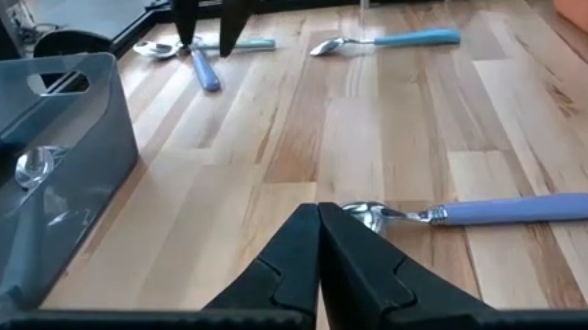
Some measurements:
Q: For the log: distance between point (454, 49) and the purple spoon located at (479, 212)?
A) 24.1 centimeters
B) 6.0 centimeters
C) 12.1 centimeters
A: A)
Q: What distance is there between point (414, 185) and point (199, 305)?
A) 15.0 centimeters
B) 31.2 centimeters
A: A)
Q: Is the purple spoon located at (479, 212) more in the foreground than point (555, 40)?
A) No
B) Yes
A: B)
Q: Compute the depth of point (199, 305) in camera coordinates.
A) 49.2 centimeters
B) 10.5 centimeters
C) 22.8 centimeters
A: C)
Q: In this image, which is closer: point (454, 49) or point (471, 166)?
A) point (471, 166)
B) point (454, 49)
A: A)
